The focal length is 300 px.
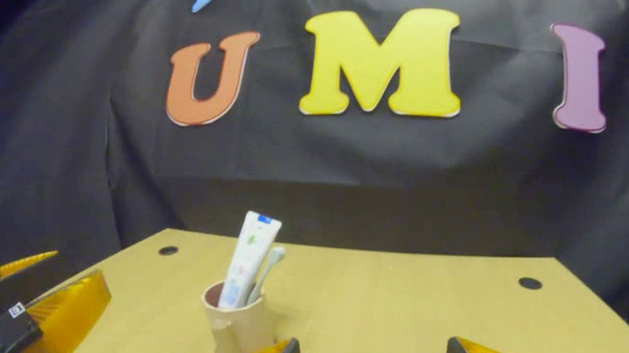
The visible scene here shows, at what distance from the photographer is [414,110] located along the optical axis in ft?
1.882

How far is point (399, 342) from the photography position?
1.085 feet

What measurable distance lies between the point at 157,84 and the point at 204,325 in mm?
792

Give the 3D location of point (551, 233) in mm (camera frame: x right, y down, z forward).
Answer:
(537, 131, 494)

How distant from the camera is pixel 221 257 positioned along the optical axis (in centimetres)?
65.2

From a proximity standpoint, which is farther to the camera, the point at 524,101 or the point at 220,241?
the point at 220,241

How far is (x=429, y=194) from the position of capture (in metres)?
0.584

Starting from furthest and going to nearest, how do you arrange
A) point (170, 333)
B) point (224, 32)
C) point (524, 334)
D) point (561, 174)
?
point (224, 32), point (561, 174), point (170, 333), point (524, 334)

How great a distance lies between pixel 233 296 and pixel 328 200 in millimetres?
373

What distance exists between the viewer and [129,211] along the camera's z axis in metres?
0.881

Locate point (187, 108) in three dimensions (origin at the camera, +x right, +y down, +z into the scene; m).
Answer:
(-0.368, -0.226, 0.756)

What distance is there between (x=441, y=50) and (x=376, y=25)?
0.534 ft

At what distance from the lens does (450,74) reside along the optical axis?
0.537m

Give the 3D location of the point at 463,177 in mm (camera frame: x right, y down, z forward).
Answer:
(309, -4, 553)

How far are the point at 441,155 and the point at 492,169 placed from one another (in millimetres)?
117

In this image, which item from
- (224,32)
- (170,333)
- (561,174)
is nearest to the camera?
(170,333)

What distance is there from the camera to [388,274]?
1.790ft

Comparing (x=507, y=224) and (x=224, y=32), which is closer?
(x=507, y=224)

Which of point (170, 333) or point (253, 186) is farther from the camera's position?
point (253, 186)

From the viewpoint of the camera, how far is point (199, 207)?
30.43 inches

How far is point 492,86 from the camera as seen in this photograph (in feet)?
1.668

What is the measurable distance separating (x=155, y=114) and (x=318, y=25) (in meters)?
0.551

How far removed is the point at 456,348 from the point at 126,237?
3.750ft
